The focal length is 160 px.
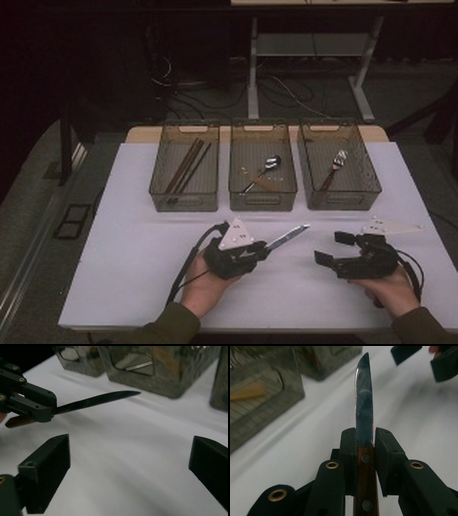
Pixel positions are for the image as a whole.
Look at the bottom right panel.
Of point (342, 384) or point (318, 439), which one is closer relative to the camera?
point (318, 439)

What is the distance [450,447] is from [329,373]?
0.220 metres

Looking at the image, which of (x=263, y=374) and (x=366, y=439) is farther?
(x=263, y=374)

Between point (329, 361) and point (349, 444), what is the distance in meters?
0.220

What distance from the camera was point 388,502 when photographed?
0.139 metres

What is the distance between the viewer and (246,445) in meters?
0.181

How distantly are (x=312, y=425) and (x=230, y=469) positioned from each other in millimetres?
98

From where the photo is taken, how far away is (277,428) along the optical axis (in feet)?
0.651

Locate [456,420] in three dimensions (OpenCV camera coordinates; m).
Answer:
(0.157, -0.014, 0.208)

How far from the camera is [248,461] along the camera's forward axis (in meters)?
0.168

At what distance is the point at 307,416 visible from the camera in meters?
0.213

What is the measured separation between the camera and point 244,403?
0.743ft

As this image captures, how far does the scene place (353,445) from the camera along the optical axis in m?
0.087

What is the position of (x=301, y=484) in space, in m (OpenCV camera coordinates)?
(-0.041, 0.052, 0.152)

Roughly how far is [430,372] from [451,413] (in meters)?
0.115

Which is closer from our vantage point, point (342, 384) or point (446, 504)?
point (446, 504)

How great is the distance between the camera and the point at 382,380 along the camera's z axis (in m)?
0.271
